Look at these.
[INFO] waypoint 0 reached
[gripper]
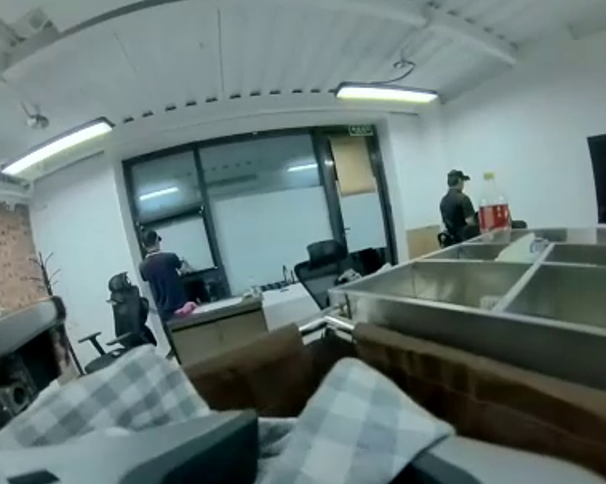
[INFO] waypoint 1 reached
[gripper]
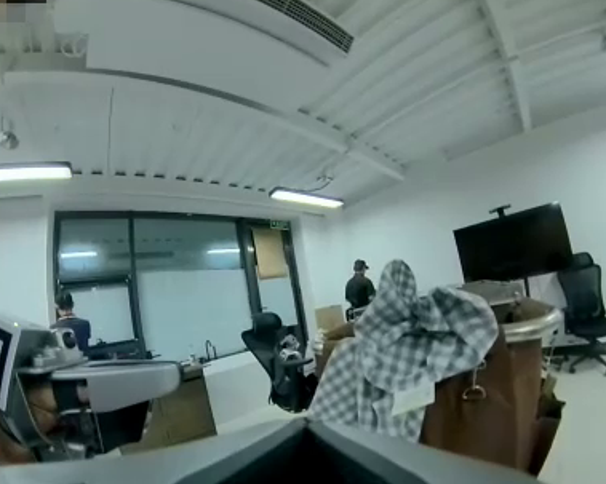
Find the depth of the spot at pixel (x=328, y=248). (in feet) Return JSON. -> {"result_ft": 14.6}
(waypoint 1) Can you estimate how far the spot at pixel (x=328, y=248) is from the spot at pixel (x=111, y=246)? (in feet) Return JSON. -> {"result_ft": 11.3}
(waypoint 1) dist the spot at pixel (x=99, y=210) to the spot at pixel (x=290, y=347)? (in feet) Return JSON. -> {"result_ft": 10.0}
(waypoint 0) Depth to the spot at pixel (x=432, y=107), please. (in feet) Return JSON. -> {"result_ft": 10.6}
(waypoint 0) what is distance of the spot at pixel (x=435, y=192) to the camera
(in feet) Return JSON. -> {"result_ft": 11.2}
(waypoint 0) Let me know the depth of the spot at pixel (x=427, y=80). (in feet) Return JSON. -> {"result_ft": 8.9}
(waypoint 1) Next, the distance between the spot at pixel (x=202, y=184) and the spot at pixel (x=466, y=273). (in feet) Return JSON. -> {"result_ft": 11.8}
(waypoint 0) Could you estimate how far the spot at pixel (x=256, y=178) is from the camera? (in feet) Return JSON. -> {"result_ft": 10.9}
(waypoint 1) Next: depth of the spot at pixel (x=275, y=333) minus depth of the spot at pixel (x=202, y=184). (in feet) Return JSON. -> {"result_ft": -4.4}
